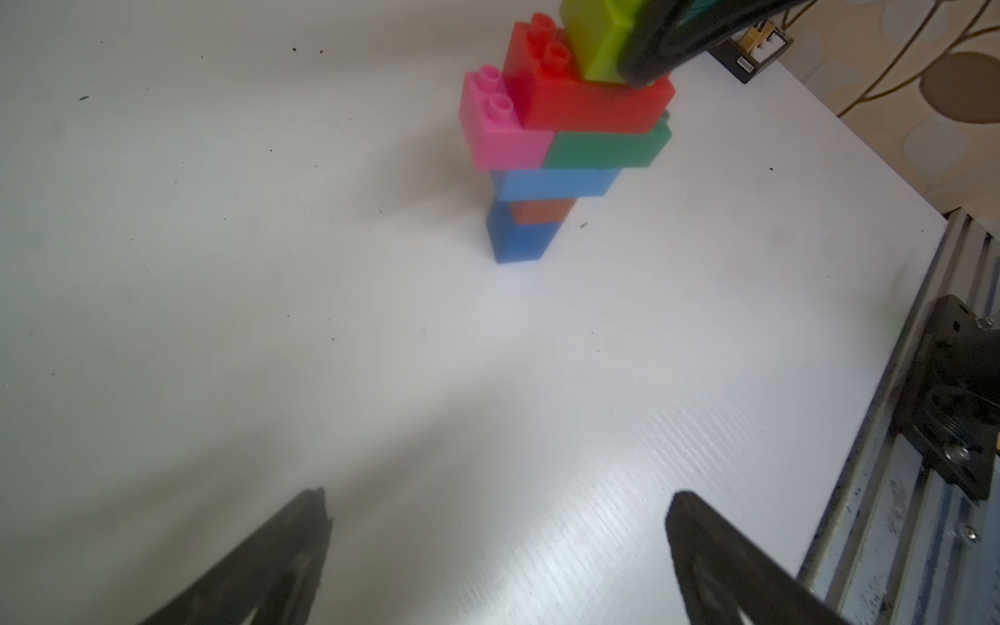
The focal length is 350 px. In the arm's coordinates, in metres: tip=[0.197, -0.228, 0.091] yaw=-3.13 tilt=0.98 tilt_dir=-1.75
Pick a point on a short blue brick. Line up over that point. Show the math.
Short blue brick: at (519, 183)
Going straight down, the gripper lands at: (453, 507)
Gap right in the image ≈ 0.012 m
Gap up in the image ≈ 0.123 m
Image right, in the arm's axes = (cos(yaw), sin(yaw)) = (cos(-3.13), sin(-3.13)) = (-1.000, -0.012)
Image up, in the arm's axes = (-sin(yaw), cos(yaw)) = (0.012, -1.000)
Move = gap right × image right + gap up × image up = 0.012 × (-1.000, -0.012) + 0.123 × (0.012, -1.000) = (-0.011, -0.123) m
New position = tip + move = (0.197, -0.228) + (-0.011, -0.123) = (0.186, -0.351) m
Length of the move = √((-0.011)² + (-0.123)²) = 0.123 m
Lined up before the move (within 0.02 m)? 0.123 ≥ 0.02, so no
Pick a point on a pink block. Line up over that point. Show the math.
Pink block: at (505, 146)
Going straight down, the gripper lands at: (453, 507)
Gap right in the image ≈ 0.000 m
Gap up in the image ≈ 0.121 m
Image right, in the arm's axes = (cos(yaw), sin(yaw)) = (cos(-3.13), sin(-3.13)) = (-1.000, -0.012)
Image up, in the arm's axes = (-sin(yaw), cos(yaw)) = (0.012, -1.000)
Move = gap right × image right + gap up × image up = 0.000 × (-1.000, -0.012) + 0.121 × (0.012, -1.000) = (0.001, -0.121) m
New position = tip + move = (0.197, -0.228) + (0.001, -0.121) = (0.198, -0.349) m
Length of the move = √(0.001² + (-0.121)²) = 0.121 m
Lined up before the move (within 0.02 m)? 0.121 ≥ 0.02, so no
